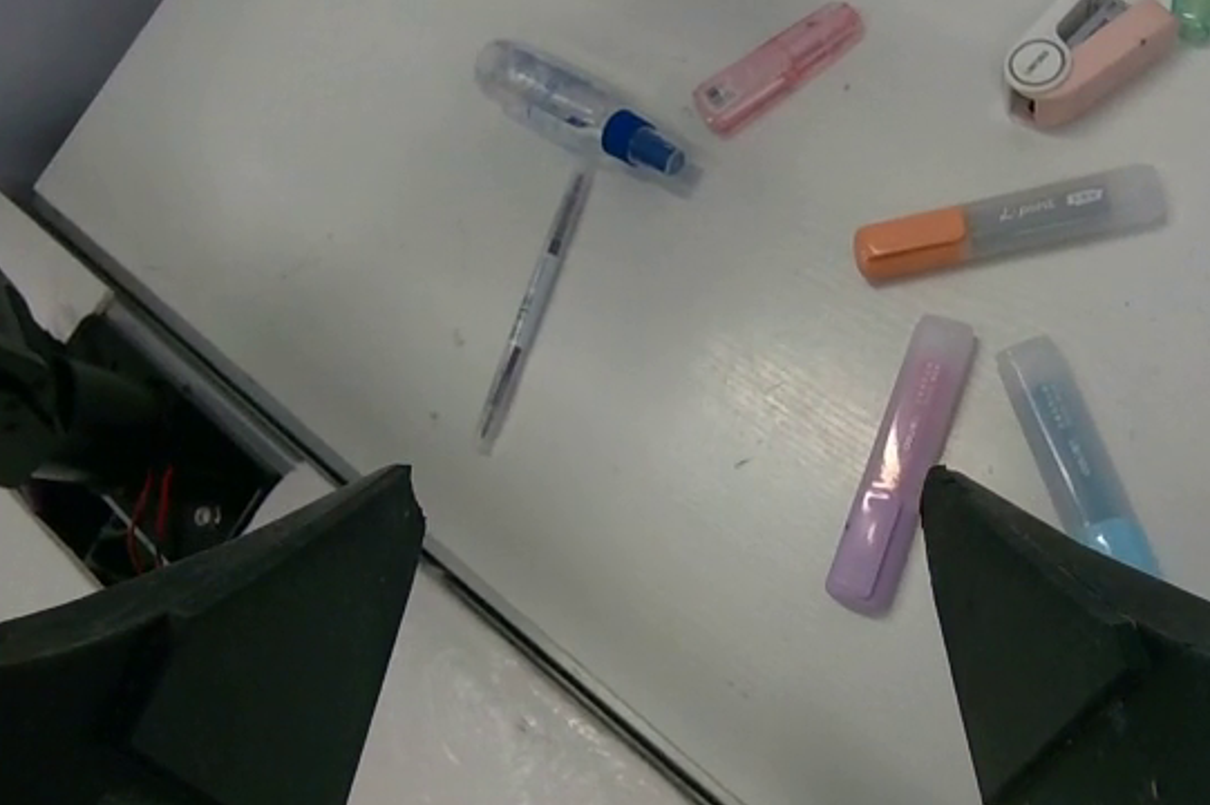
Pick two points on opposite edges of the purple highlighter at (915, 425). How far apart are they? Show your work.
True span ≈ 11.7 cm
Opposite edges: (854, 610), (950, 321)
Span in the image = sqrt((950 - 854)^2 + (610 - 321)^2) = 305 px
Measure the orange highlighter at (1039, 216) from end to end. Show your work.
True span ≈ 11.9 cm
Opposite edges: (854, 255), (1161, 192)
Span in the image = sqrt((1161 - 854)^2 + (255 - 192)^2) = 313 px
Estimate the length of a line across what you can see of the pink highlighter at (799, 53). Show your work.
True span ≈ 8.5 cm
Opposite edges: (702, 118), (857, 15)
Span in the image = sqrt((857 - 702)^2 + (118 - 15)^2) = 186 px
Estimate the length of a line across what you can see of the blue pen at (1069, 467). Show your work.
True span ≈ 2.4 cm
Opposite edges: (1043, 479), (1106, 451)
Span in the image = sqrt((1106 - 1043)^2 + (479 - 451)^2) = 69 px
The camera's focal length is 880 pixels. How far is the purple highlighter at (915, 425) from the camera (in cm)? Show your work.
Depth = focal length * true span / span in the image = 880 * 11.7 / 305 = 33.8 cm
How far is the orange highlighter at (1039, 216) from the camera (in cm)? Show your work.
Depth = focal length * true span / span in the image = 880 * 11.9 / 313 = 33.5 cm
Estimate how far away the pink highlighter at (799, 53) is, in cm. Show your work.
Depth = focal length * true span / span in the image = 880 * 8.5 / 186 = 40.2 cm
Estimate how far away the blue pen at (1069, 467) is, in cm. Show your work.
Depth = focal length * true span / span in the image = 880 * 2.4 / 69 = 30.6 cm
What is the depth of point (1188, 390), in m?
0.32
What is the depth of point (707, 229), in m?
0.41
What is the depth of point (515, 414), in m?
0.41
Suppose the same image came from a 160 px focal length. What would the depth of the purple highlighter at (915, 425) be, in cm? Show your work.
Depth = focal length * true span / span in the image = 160 * 11.7 / 305 = 6.1 cm
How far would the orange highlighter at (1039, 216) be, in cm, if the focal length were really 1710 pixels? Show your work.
Depth = focal length * true span / span in the image = 1710 * 11.9 / 313 = 65.0 cm
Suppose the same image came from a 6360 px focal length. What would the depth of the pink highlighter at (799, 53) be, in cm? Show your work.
Depth = focal length * true span / span in the image = 6360 * 8.5 / 186 = 290.6 cm
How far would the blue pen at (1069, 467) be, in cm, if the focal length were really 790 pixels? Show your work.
Depth = focal length * true span / span in the image = 790 * 2.4 / 69 = 27.5 cm
